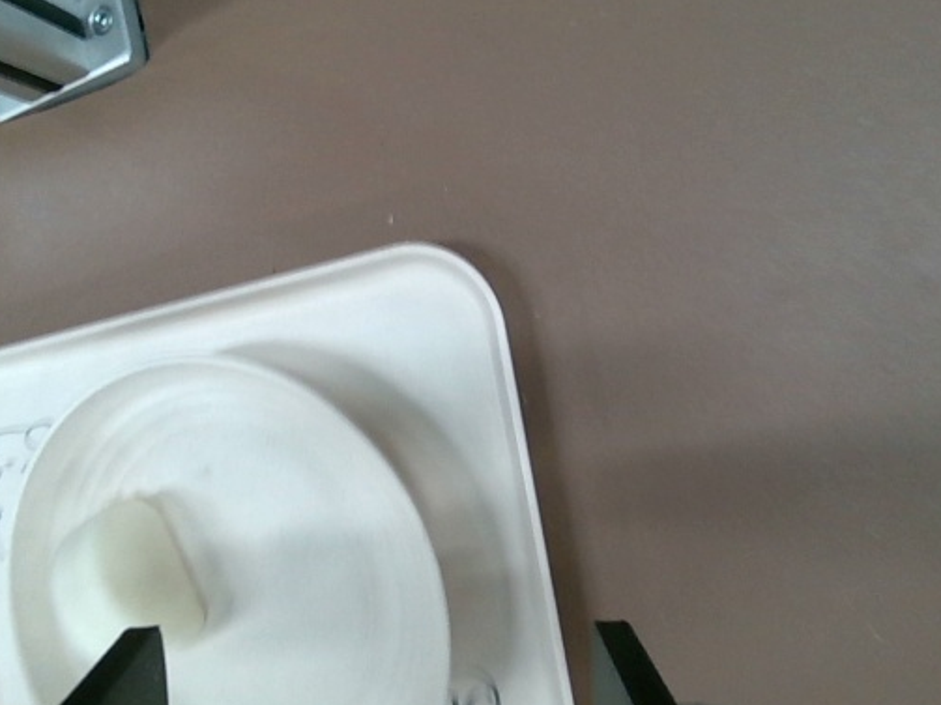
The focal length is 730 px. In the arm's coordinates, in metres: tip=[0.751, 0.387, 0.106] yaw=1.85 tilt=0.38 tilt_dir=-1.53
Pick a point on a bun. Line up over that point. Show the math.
Bun: pixel (133, 565)
Where the gripper would land: (498, 530)
Error right in the picture: about -0.159 m
Error up in the picture: about -0.026 m
Picture right, in the arm's axes = (cos(yaw), sin(yaw)) = (cos(1.85), sin(1.85)) = (-0.276, 0.961)
Picture up, in the arm's axes = (-sin(yaw), cos(yaw)) = (-0.961, -0.276)
Move = error right * picture right + error up * picture up = -0.159 * (-0.276, 0.961) + (-0.026) * (-0.961, -0.276) = (0.069, -0.146) m
New position = tip + move = (0.751, 0.387) + (0.069, -0.146) = (0.820, 0.241) m
Distance to move = sqrt(0.069^2 + (-0.146)^2) = 0.161 m
Lined up to begin with (within 0.02 m)? 0.161 >= 0.02, so no
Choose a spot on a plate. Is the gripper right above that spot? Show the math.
Plate: pixel (313, 537)
Where the gripper would land: (498, 530)
Error right in the picture: about -0.075 m
Error up in the picture: about -0.009 m
Picture right, in the arm's axes = (cos(yaw), sin(yaw)) = (cos(1.85), sin(1.85)) = (-0.276, 0.961)
Picture up, in the arm's axes = (-sin(yaw), cos(yaw)) = (-0.961, -0.276)
Move = error right * picture right + error up * picture up = -0.075 * (-0.276, 0.961) + (-0.009) * (-0.961, -0.276) = (0.029, -0.070) m
New position = tip + move = (0.751, 0.387) + (0.029, -0.070) = (0.780, 0.317) m
Distance to move = sqrt(0.029^2 + (-0.070)^2) = 0.076 m
Lined up (within 0.02 m)? 0.076 >= 0.02, so no
